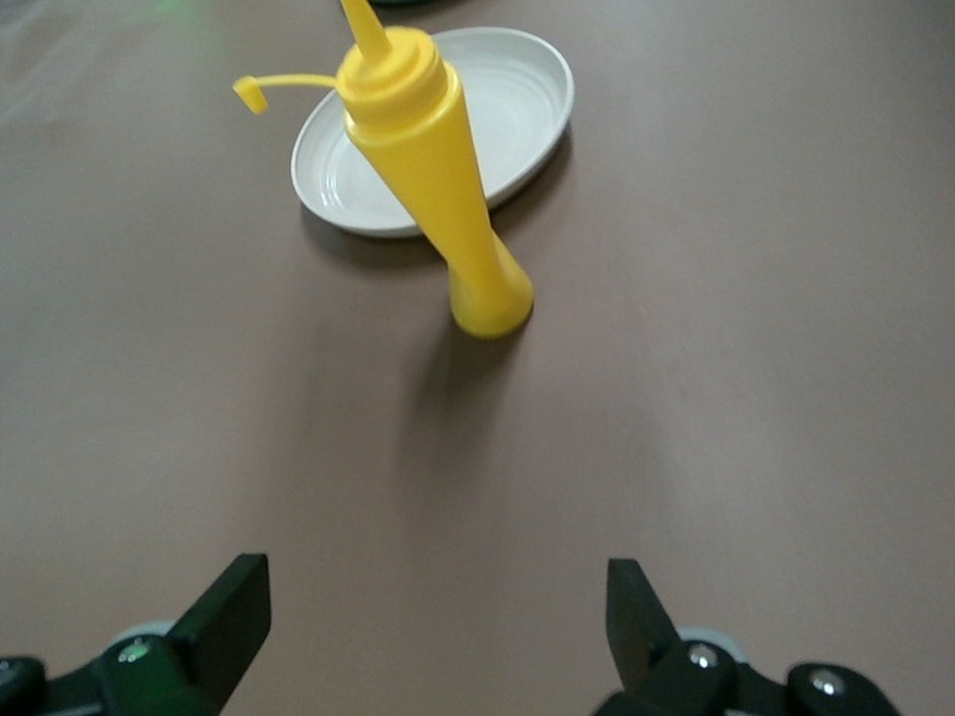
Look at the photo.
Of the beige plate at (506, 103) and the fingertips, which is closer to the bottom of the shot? the fingertips
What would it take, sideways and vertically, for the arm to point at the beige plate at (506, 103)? right: 3.1 cm / up: 20.8 cm
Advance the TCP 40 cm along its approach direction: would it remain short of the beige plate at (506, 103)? no
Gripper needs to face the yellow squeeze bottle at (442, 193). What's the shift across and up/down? left: 0.3 cm / up: 11.5 cm
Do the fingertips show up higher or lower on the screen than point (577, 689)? higher
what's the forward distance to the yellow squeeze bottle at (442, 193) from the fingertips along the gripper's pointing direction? roughly 6.5 cm
